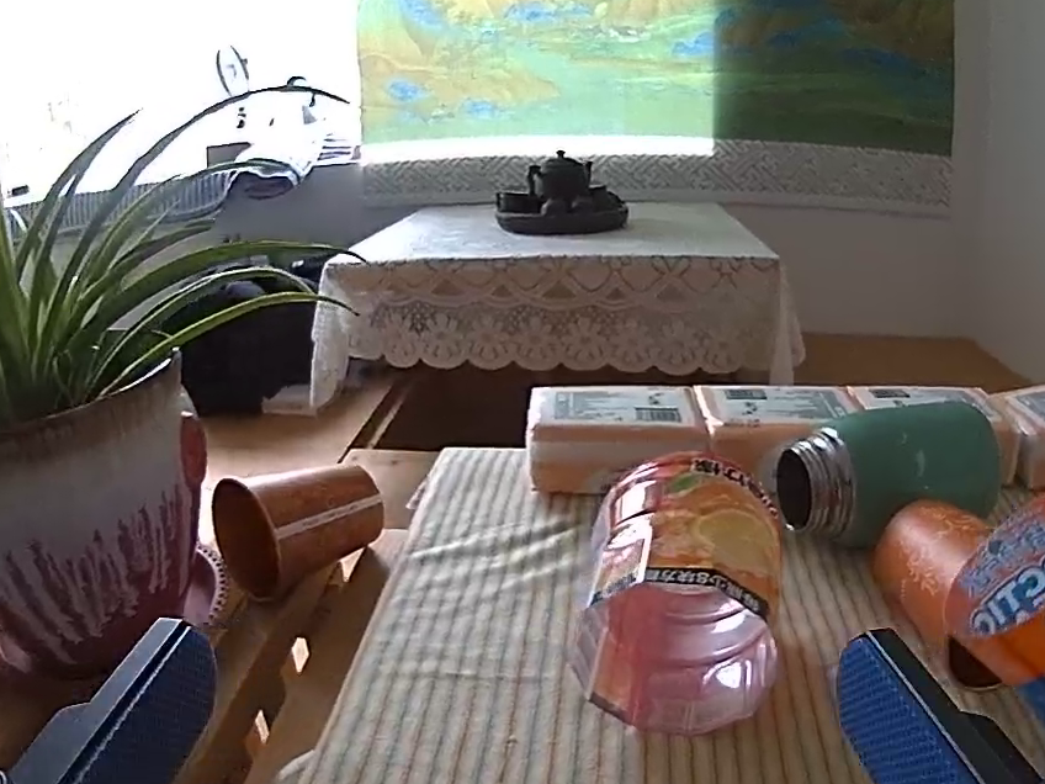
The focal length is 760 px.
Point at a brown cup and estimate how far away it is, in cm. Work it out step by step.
Pixel: (297, 525)
Edges: (293, 472), (305, 579)
Apparent size = sqrt((305 - 293)^2 + (579 - 472)^2) = 108 px
Real size ≈ 5.9 cm
Depth = focal length * real size / apparent size = 760 * 5.9 / 108 = 41.5 cm
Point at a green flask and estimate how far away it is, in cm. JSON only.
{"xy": [895, 470], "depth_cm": 36.2}
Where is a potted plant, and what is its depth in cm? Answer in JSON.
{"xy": [57, 476], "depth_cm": 26.7}
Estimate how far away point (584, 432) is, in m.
0.46
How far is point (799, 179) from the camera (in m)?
1.68
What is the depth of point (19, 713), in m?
0.30
